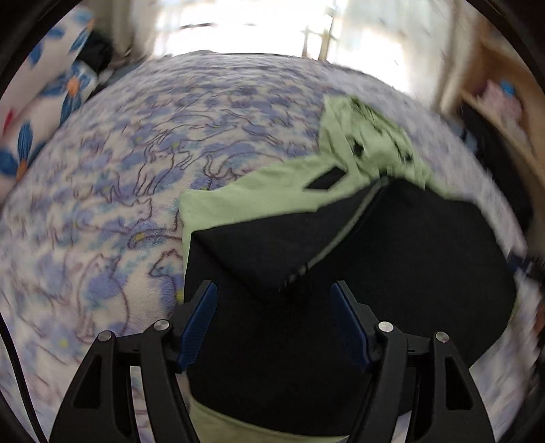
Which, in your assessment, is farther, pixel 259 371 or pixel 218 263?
pixel 218 263

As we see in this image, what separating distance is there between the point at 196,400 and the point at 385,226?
0.836ft

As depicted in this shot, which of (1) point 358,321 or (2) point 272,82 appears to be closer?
(1) point 358,321

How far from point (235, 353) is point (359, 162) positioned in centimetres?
29.6

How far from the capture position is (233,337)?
13.9 cm

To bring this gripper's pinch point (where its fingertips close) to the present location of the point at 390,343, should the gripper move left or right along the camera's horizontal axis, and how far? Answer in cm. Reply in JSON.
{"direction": "right", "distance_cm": 4.4}

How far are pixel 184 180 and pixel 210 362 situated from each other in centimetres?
21.6

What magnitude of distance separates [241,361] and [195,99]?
1.604 ft

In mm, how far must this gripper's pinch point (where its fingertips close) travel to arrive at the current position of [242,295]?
37

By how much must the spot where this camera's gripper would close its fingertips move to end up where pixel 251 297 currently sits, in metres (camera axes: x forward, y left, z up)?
(0.026, 0.015, -0.016)

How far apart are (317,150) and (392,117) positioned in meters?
0.374

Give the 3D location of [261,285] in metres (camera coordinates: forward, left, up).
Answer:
(0.155, 0.008, -0.041)

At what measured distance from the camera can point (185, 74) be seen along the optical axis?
1.524 feet

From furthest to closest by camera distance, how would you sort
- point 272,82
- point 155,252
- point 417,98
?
point 417,98 → point 272,82 → point 155,252

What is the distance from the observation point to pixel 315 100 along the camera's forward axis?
0.425 meters

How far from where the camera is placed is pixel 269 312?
152mm

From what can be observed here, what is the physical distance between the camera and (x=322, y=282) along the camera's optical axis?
172 millimetres

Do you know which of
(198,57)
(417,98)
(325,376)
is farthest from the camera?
(417,98)

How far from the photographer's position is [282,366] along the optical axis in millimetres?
131

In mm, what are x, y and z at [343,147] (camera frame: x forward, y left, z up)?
(283, -108, 125)

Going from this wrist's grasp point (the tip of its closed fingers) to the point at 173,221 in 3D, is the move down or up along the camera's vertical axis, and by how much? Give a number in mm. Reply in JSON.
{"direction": "up", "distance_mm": 45}

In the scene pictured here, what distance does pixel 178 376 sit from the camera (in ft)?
0.413

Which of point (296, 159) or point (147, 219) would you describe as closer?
point (147, 219)

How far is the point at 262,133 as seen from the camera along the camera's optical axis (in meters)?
0.323

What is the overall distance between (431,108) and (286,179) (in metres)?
1.280

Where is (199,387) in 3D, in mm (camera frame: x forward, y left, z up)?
(117, 53, -116)

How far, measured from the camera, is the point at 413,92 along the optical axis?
84.9 cm
